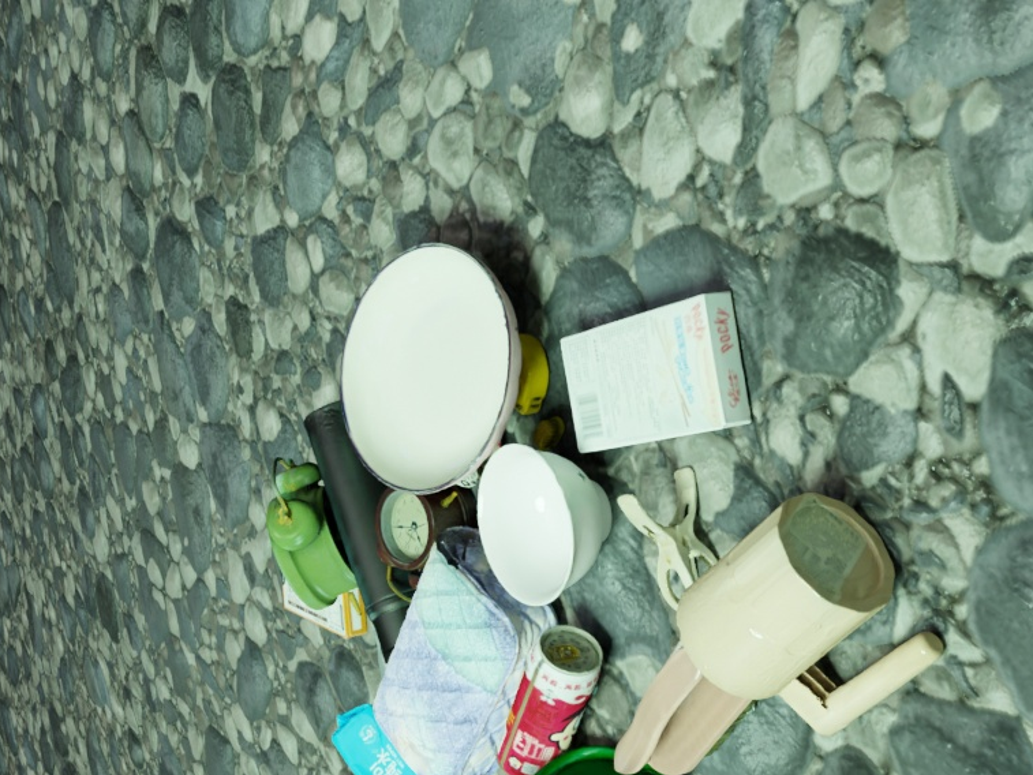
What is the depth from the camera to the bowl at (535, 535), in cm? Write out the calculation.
Edge pixels: (529, 446), (530, 606)
Actual size across the view ≈ 11.8 cm
Size in pixels = √((530 - 529)² + (606 - 446)²) = 160 px
Focal length ≈ 1250 px
Depth = focal length · actual size / size in pixels = 1250 · 11.8 / 160 = 92.2 cm
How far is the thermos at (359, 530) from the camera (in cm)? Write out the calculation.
Edge pixels: (316, 409), (395, 643)
Actual size across the view ≈ 23.0 cm
Size in pixels = √((395 - 316)² + (643 - 409)²) = 247 px
Depth = focal length · actual size / size in pixels = 1250 · 23.0 / 247 = 116.4 cm
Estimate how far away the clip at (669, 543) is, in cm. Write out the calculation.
Edge pixels: (623, 494), (677, 608)
Actual size across the view ≈ 8.4 cm
Size in pixels = √((677 - 623)² + (608 - 494)²) = 126 px
Depth = focal length · actual size / size in pixels = 1250 · 8.4 / 126 = 83.3 cm
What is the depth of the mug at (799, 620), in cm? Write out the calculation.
Edge pixels: (698, 674), (882, 540)
Actual size across the view ≈ 13.1 cm
Size in pixels = √((882 - 698)² + (674 - 540)²) = 228 px
Depth = focal length · actual size / size in pixels = 1250 · 13.1 / 228 = 71.8 cm
